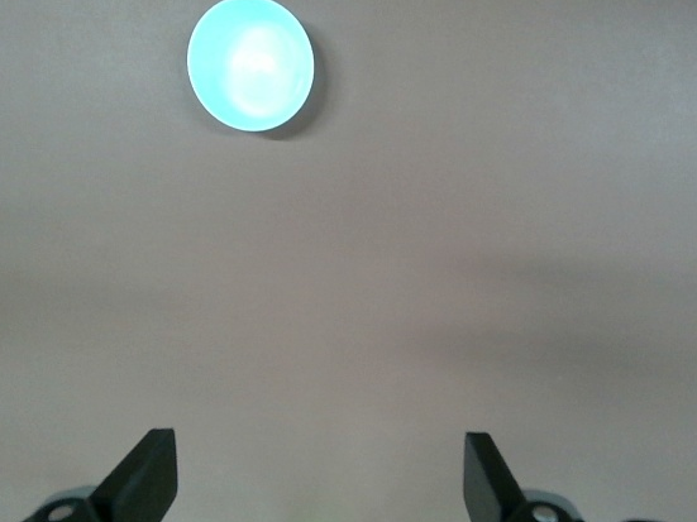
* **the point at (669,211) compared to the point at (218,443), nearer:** the point at (669,211)
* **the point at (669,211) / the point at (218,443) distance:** 585 mm
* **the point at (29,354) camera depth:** 597 mm
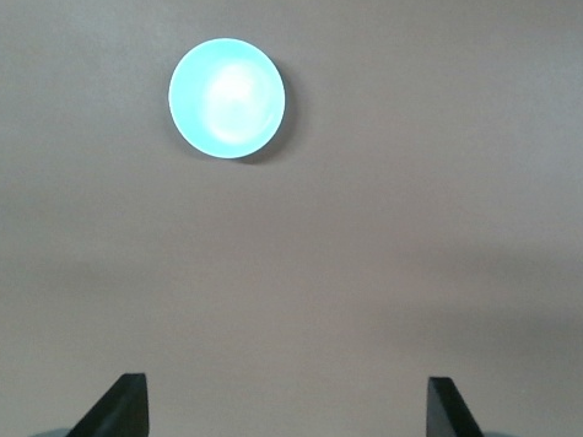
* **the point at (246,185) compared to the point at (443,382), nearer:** the point at (443,382)
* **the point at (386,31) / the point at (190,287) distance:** 367 mm
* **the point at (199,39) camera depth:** 530 mm
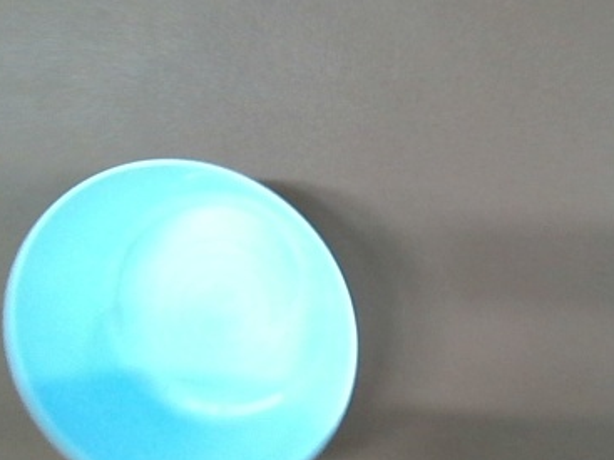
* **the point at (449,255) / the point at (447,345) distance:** 37 mm
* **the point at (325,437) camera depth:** 224 mm
